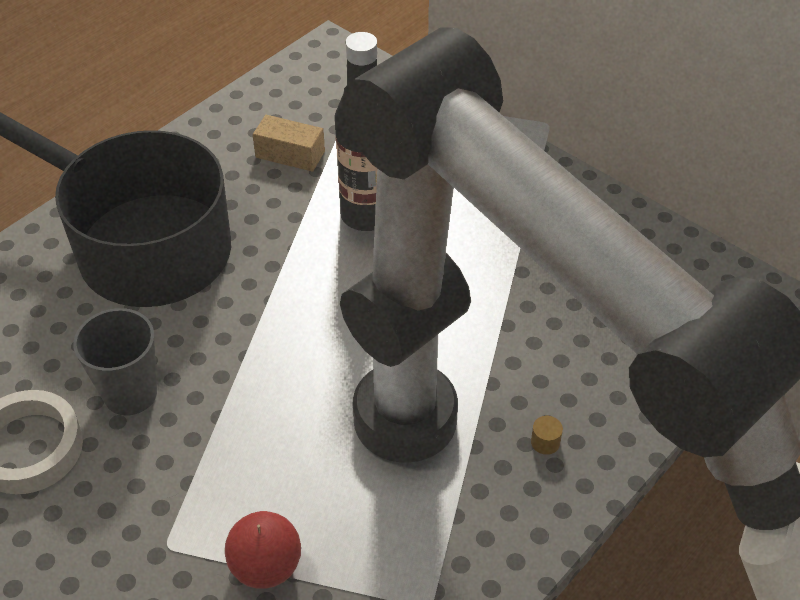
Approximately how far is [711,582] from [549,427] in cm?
74.8

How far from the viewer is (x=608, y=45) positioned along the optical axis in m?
1.509

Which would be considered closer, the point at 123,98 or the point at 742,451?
the point at 742,451

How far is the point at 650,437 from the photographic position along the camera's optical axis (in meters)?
1.091

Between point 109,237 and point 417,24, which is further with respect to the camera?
point 417,24

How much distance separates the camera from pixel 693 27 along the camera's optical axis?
139.9cm

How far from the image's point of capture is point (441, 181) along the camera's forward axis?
2.692 feet

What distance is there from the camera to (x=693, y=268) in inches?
48.45

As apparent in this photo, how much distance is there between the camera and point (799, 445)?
0.704 m

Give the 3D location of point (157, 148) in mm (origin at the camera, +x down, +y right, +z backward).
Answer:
(-164, -262, -1248)

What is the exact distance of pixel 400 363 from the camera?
38.87 inches

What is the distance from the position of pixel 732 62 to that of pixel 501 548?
27.59 inches

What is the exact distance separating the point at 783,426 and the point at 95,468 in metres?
0.644

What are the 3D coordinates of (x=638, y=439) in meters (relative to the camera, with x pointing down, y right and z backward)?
(0.132, 0.225, -1.089)

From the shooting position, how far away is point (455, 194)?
1303 mm

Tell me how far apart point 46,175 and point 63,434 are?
4.240 ft
